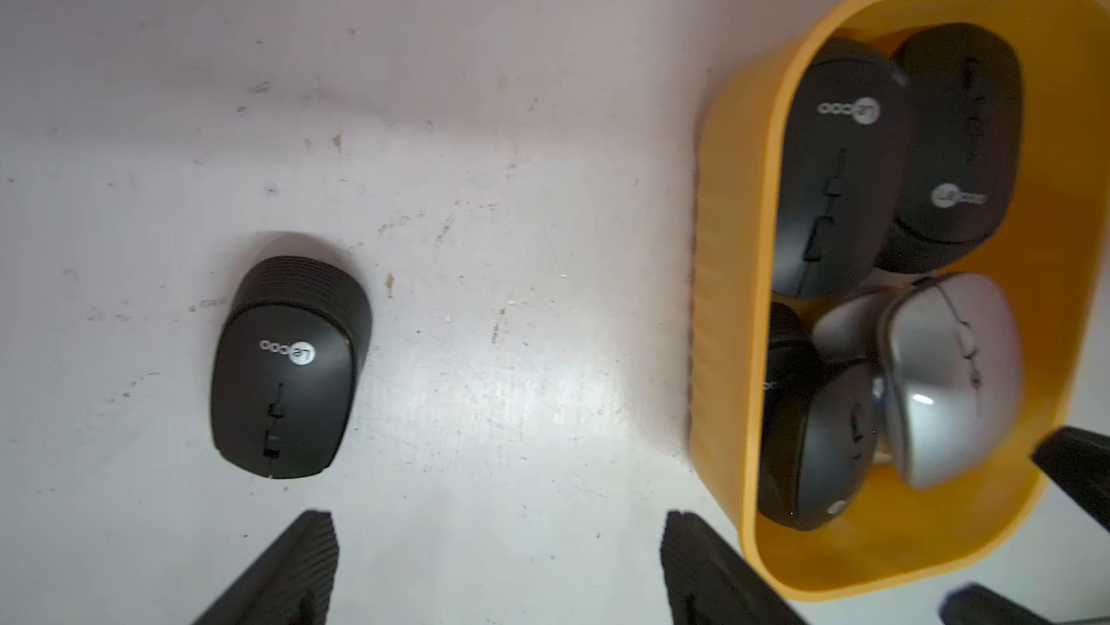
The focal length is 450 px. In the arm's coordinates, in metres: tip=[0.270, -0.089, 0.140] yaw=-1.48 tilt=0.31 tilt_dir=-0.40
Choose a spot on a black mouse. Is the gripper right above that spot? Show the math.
Black mouse: at (289, 375)
Where the gripper would land: (453, 336)
Error right in the picture ≈ -0.070 m
Error up in the picture ≈ -0.003 m
Picture right, in the arm's axes = (cos(yaw), sin(yaw)) = (cos(-1.48), sin(-1.48)) = (0.091, -0.996)
Picture up, in the arm's axes = (-sin(yaw), cos(yaw)) = (0.996, 0.091)
Move = error right · picture right + error up · picture up = -0.070 · (0.091, -0.996) + (-0.003) · (0.996, 0.091) = (-0.009, 0.069) m
Target = tip + move = (0.270, -0.089) + (-0.009, 0.069) = (0.261, -0.020) m
Length of the move = √((-0.009)² + 0.069²) = 0.070 m
Lined up (within 0.02 m)? 0.070 ≥ 0.02, so no
